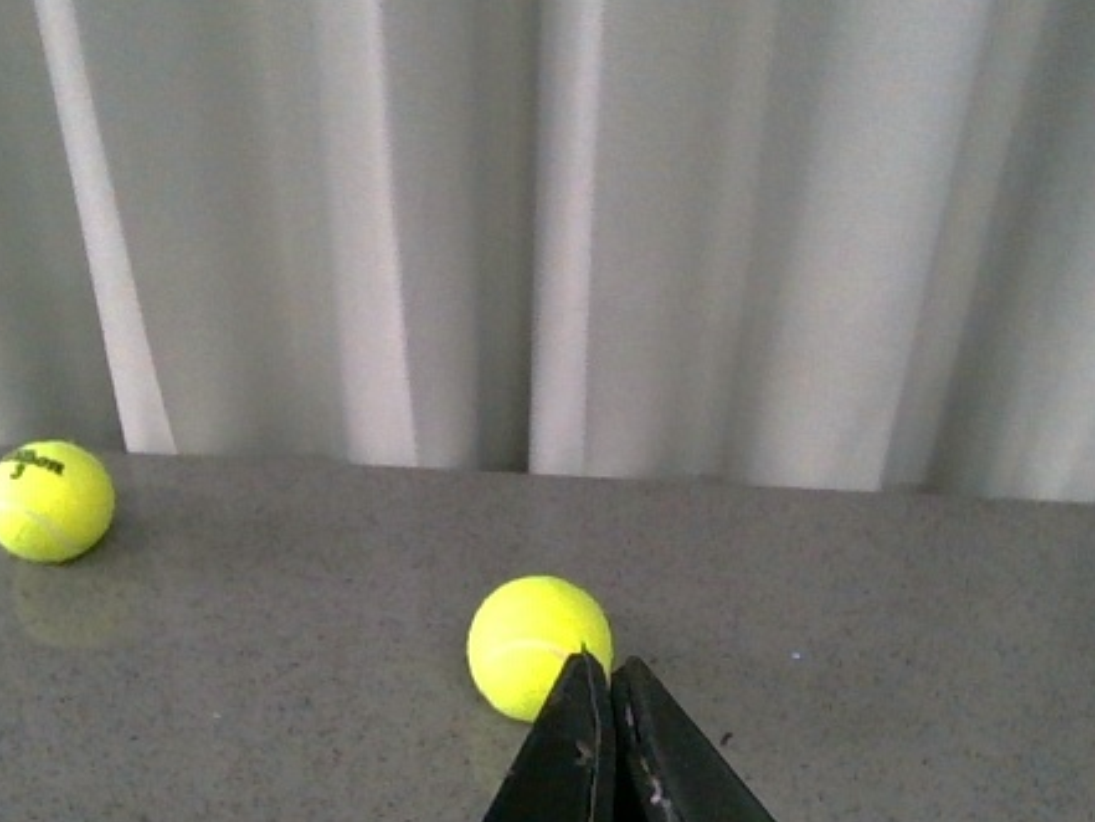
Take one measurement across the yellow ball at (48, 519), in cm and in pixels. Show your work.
Real size ≈ 6.8 cm
Edges: (48, 443), (48, 562)
Size in the image = 562 − 443 = 119 px
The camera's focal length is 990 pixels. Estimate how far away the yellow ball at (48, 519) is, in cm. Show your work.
Distance from the camera = focal length × real size / size in the image = 990 × 6.8 / 119 = 56.6 cm
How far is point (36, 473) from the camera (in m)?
0.551
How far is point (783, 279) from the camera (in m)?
0.609
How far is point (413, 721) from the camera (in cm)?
47.5
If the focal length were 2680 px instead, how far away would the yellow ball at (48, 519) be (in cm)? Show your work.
Distance from the camera = focal length × real size / size in the image = 2680 × 6.8 / 119 = 153.1 cm
